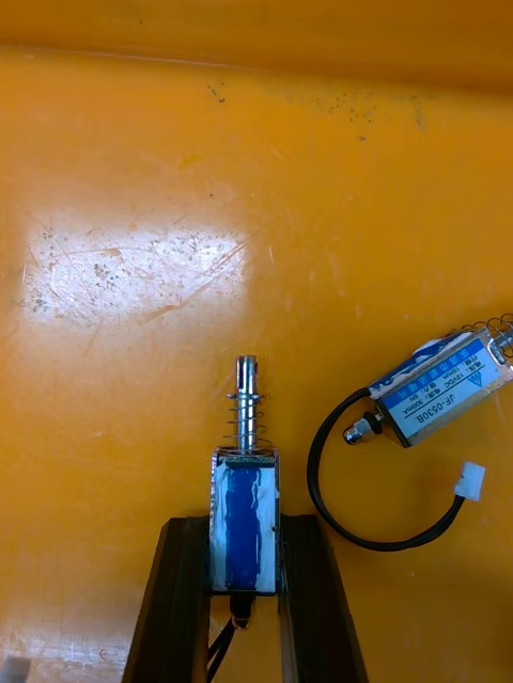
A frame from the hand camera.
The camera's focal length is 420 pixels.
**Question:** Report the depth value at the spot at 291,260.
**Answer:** I'd estimate 10.8 centimeters.

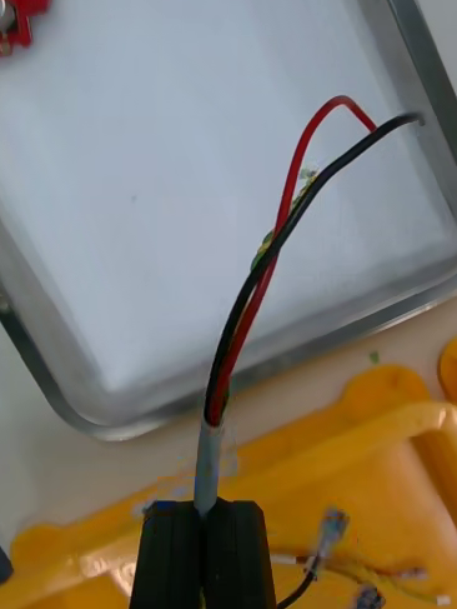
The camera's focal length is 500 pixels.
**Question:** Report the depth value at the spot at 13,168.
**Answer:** I'd estimate 26.8 centimeters.

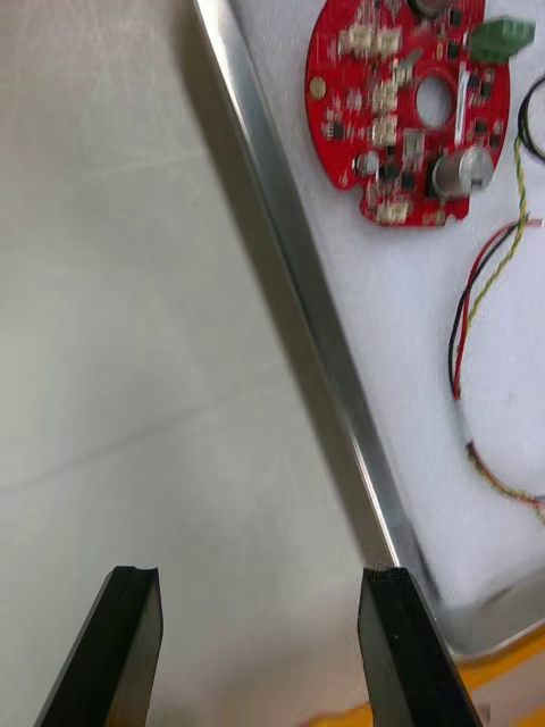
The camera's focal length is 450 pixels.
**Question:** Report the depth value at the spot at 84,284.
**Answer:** I'd estimate 16.2 centimeters.

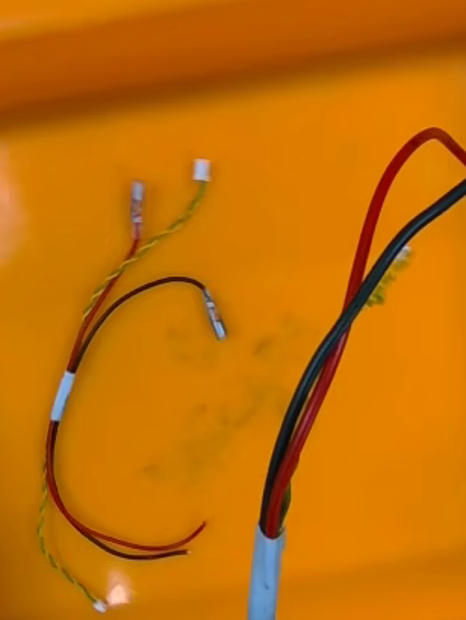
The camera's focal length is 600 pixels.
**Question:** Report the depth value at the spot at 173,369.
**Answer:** I'd estimate 25.5 centimeters.

